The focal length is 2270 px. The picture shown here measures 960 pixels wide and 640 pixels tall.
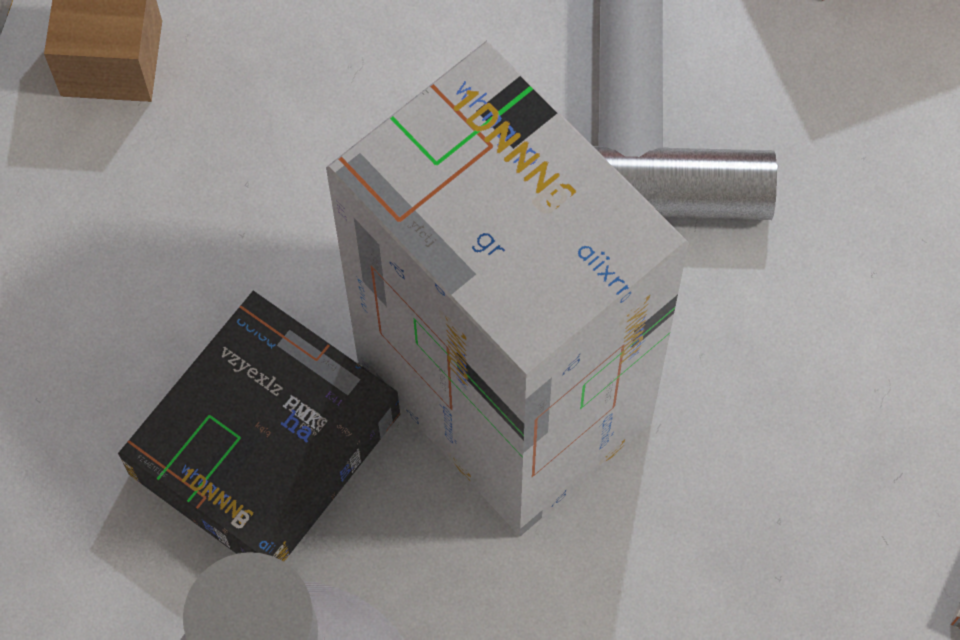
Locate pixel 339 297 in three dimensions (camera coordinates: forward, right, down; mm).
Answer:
(876, -54, -9)

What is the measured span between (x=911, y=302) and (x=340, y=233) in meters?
0.248

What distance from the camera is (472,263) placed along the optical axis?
2.262 ft

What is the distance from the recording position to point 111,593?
2.737 ft

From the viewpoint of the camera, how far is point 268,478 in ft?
2.690

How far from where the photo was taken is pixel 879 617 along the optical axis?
32.64 inches

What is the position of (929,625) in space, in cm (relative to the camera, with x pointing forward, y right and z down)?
(82.8, 16.4, 11.1)

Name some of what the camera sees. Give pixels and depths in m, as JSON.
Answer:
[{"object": "box", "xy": [505, 284], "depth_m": 0.687}]

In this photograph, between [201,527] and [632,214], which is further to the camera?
[201,527]

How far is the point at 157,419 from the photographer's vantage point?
82.8 cm

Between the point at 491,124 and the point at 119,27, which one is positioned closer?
the point at 491,124

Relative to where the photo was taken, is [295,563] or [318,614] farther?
[295,563]

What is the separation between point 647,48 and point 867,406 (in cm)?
16.3

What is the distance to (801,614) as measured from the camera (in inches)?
32.67

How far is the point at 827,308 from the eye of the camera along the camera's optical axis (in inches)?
34.36

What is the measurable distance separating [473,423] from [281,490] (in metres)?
0.086

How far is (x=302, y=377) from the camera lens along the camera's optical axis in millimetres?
834

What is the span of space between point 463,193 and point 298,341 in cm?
16.1
